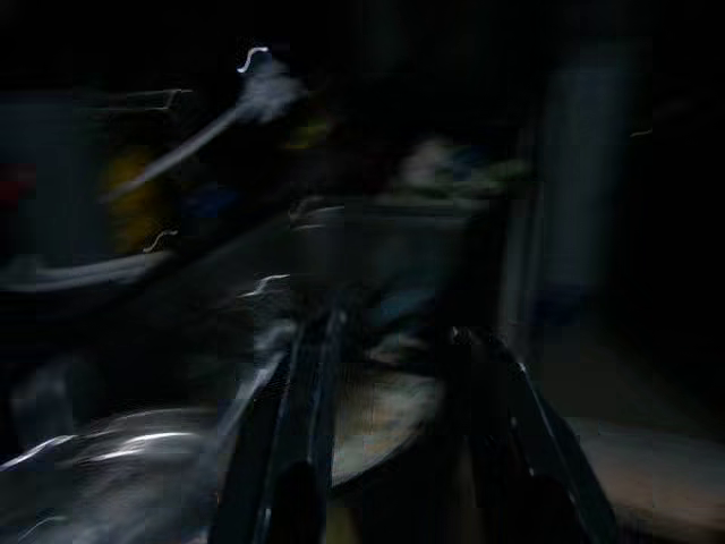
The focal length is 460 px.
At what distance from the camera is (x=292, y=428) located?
2.88 inches

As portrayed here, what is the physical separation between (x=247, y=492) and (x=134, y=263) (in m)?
0.572

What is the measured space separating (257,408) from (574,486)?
52 millimetres

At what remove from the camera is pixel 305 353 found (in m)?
0.089

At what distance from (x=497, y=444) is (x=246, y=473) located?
4.3 centimetres

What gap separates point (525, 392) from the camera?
0.082 metres

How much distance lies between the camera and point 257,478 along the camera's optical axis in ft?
0.219

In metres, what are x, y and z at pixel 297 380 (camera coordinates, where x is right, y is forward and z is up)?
(-0.012, 0.082, -0.020)

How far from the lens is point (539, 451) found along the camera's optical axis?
7.1 centimetres

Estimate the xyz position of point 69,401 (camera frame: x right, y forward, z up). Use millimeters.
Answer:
(-249, 382, -113)

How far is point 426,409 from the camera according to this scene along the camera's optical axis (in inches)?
14.04

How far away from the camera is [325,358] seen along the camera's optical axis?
0.088 m

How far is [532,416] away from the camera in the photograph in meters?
0.078

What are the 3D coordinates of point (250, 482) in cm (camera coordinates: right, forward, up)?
(-1.7, 6.6, -3.1)

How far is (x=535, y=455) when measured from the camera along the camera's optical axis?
0.233ft
